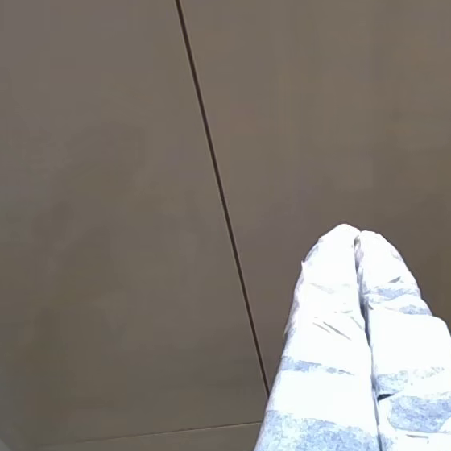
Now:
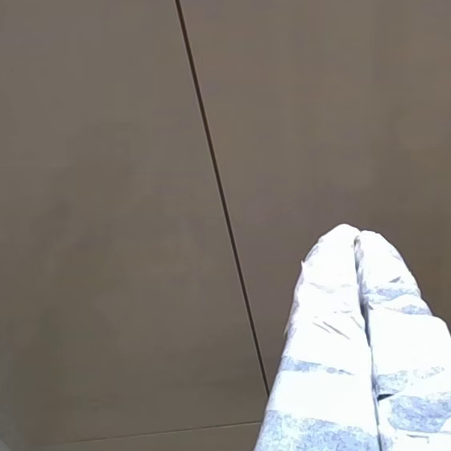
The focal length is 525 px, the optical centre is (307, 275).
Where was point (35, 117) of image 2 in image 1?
[35, 118]
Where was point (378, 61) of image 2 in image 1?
[377, 62]
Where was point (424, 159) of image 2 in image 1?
[424, 159]
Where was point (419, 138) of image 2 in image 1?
[419, 139]
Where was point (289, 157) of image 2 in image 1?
[289, 158]
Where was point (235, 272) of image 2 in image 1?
[235, 273]
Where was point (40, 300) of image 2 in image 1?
[40, 301]
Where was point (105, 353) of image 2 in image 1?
[106, 354]
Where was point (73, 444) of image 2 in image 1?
[73, 445]
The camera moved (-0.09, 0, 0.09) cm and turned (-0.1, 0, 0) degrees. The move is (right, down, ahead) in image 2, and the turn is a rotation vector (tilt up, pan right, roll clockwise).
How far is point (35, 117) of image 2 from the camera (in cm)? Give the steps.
In image 1: (35, 118)
Lens distortion: small
With the camera's turn undone = (35, 118) rotated by (0.1, 0, 0) degrees = (35, 117)
Disparity in x = 35 - 35 = 0 px, too small to triangulate
Depth ~ 56.4 cm
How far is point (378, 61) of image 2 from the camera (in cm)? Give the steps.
In image 1: (377, 62)
Lens distortion: small
With the camera's turn undone = (377, 62) rotated by (0.1, 0, 0) degrees = (377, 61)
Disparity in x = 377 - 378 = -1 px, too small to triangulate
Depth ~ 54.7 cm
